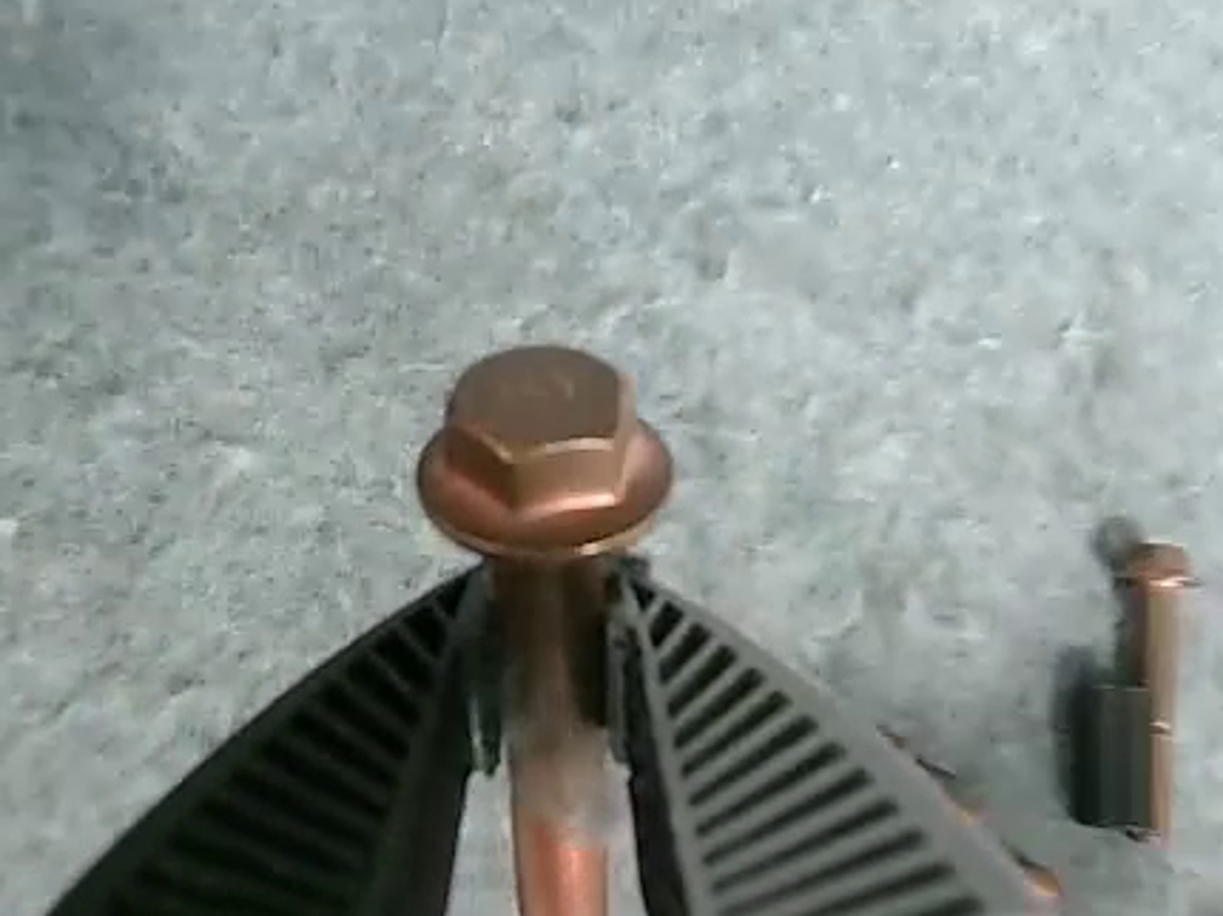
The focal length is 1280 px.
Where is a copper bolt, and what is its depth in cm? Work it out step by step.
Pixel: (1156, 573)
Endpoints: (1154, 544), (1169, 828)
Size in pixels = sqrt((1169 - 1154)^2 + (828 - 544)^2) = 284 px
Physical size: about 6.8 cm
Distance = focal length * physical size / size in pixels = 1280 * 6.8 / 284 = 30.6 cm
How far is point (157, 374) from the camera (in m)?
0.253
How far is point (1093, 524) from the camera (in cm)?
33.3
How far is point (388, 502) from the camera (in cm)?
26.4
